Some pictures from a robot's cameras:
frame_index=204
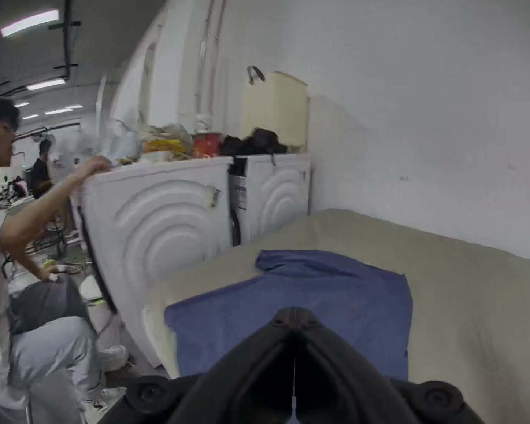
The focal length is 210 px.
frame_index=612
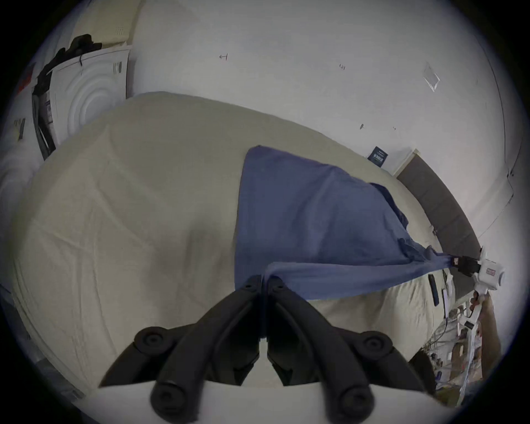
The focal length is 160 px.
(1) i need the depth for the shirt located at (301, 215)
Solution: 11.7 inches.
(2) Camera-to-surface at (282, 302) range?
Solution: 3.0 inches.
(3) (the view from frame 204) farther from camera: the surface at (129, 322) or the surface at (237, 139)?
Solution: The surface at (237, 139).
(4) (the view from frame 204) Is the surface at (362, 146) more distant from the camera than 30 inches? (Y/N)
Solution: Y.
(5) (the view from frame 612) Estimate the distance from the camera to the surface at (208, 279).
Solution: 7.2 inches.
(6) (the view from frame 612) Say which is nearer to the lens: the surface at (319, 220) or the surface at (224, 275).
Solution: The surface at (224, 275).
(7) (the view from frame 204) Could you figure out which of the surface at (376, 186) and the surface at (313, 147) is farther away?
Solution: The surface at (313, 147).
